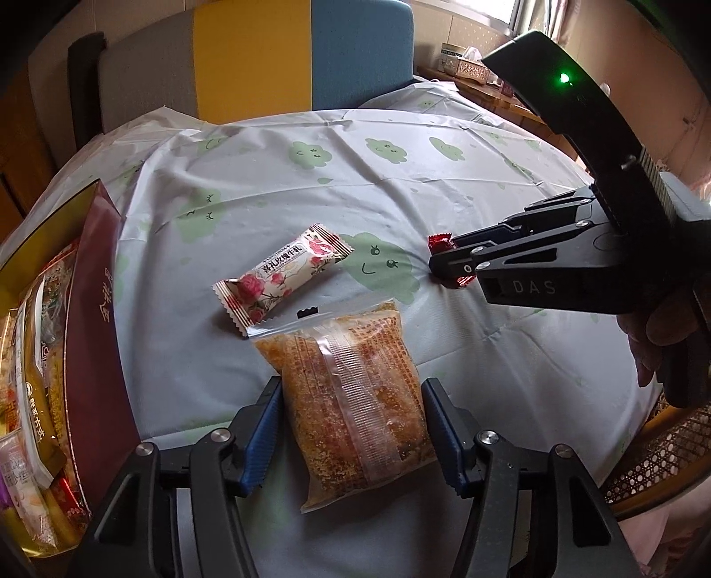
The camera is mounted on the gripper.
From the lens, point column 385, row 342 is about 119 millimeters away.
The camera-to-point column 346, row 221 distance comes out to 196 millimeters.
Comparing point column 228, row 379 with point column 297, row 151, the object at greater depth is point column 297, row 151.
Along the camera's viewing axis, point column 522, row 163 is 334 millimeters out.
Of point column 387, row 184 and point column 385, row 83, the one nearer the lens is point column 387, row 184.
